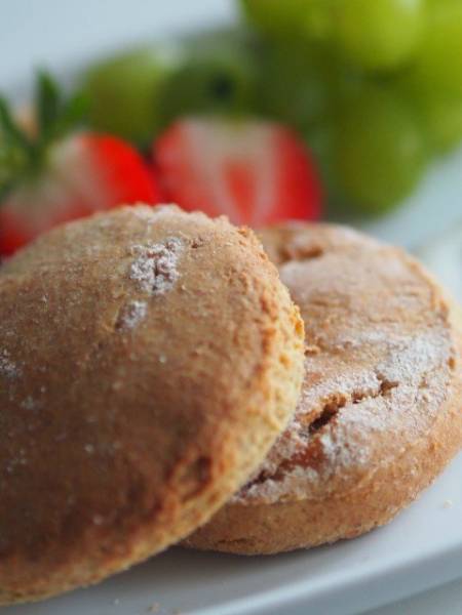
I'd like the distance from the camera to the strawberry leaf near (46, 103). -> 23.7 cm.
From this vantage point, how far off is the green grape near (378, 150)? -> 24.1 cm.
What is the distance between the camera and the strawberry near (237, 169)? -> 24.5 cm.
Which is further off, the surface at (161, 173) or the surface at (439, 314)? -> The surface at (161, 173).
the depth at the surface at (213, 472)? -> 16.0 cm.
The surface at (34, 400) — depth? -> 16.9 cm.
